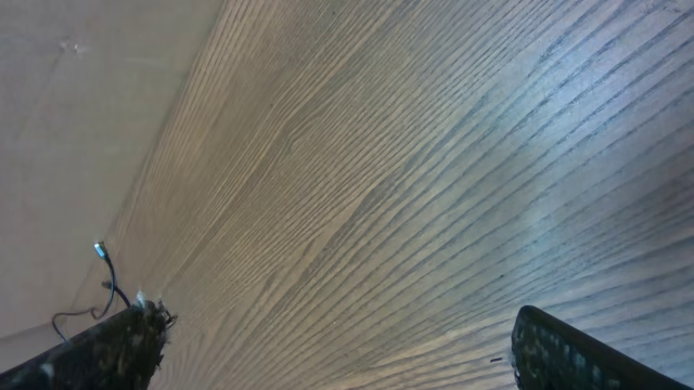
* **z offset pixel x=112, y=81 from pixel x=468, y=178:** 15 centimeters
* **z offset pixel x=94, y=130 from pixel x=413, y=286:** 15 centimeters
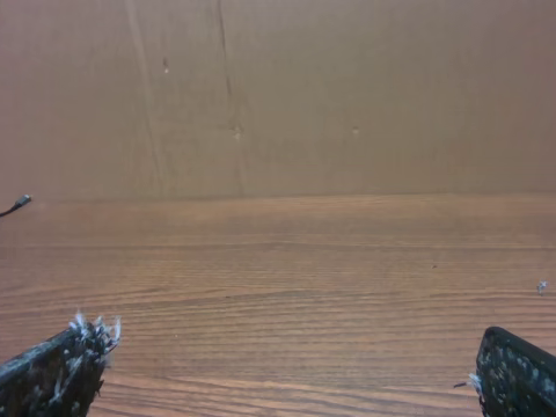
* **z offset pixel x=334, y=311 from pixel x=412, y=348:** 5 centimeters
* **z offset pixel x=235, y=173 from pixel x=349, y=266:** 21 centimeters
